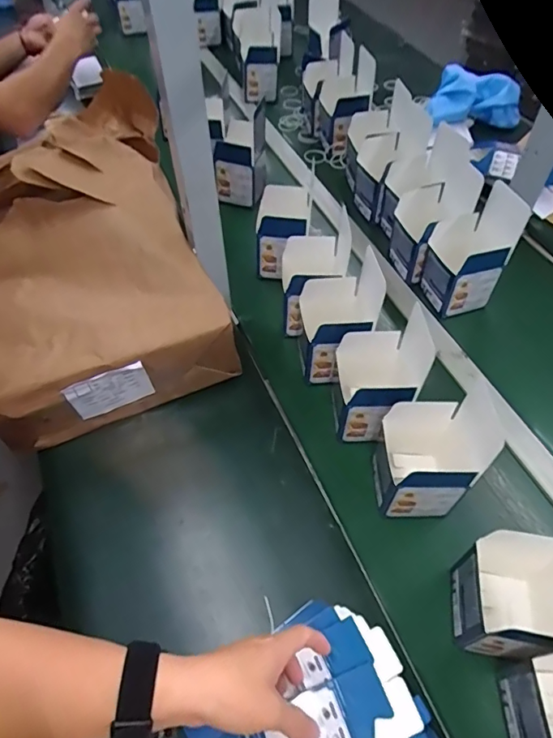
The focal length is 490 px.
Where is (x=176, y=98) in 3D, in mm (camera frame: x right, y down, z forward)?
(-100, -271, 487)

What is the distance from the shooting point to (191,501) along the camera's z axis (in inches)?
24.35

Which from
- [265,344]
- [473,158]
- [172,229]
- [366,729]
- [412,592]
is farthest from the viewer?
[473,158]

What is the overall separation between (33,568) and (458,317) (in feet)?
2.491

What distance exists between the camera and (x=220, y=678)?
32.8 cm

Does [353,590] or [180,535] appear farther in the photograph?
[180,535]

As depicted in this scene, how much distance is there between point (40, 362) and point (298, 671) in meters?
0.437

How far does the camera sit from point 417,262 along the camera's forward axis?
0.751 metres

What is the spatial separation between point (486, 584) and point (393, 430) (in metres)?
0.188

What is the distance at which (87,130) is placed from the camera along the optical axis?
73.3cm

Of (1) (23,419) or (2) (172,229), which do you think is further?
(2) (172,229)

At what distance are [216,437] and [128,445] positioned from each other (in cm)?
11.9

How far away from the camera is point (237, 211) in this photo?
0.918 m

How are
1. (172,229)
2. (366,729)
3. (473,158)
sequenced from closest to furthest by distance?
(366,729) < (172,229) < (473,158)

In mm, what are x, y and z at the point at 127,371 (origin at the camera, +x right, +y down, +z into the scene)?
(-178, 2, 584)

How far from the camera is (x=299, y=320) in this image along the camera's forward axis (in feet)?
2.280

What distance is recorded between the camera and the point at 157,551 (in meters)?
0.585

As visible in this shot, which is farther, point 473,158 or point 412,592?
point 473,158

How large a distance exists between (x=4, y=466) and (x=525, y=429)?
135.4 centimetres

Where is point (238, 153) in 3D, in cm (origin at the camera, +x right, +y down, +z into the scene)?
(-6.7, -38.1, 86.1)

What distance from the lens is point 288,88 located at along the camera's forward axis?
1142 millimetres

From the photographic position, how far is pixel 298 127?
1.042 metres

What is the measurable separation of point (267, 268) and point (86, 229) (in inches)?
10.81
